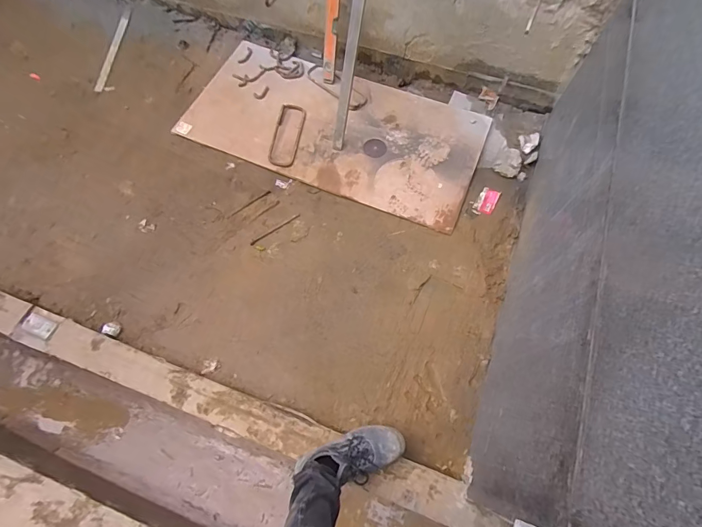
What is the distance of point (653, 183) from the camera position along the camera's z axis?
66.9 cm

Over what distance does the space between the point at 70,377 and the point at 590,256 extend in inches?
67.97

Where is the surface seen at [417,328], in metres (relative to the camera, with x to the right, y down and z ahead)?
(0.227, 0.221, 1.304)

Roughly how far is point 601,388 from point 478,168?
1.129m

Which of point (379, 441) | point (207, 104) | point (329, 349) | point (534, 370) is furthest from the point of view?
point (207, 104)

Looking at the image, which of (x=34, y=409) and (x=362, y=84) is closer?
(x=34, y=409)

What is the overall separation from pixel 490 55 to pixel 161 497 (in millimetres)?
2072

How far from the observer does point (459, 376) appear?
1.244 meters

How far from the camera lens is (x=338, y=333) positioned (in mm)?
1301

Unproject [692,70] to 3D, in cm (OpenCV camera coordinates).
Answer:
(60.6, -34.2, 67.6)

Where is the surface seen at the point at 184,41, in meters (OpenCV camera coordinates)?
(-0.831, -1.106, 1.900)

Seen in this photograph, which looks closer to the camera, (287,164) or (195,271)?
(195,271)

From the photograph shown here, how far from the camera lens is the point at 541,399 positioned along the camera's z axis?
2.602 ft

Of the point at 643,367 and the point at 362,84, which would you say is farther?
the point at 362,84

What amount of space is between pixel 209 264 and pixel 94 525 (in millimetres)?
838

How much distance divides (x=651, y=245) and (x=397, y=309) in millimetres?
810

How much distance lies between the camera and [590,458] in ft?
1.884

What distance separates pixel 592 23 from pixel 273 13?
1.334 meters

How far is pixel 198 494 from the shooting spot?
1.256m

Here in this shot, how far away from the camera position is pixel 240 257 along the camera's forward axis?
1419 mm

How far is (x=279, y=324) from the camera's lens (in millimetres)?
1322

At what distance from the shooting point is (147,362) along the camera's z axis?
1221mm

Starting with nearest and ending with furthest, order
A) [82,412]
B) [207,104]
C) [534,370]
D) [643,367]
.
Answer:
[643,367], [534,370], [82,412], [207,104]
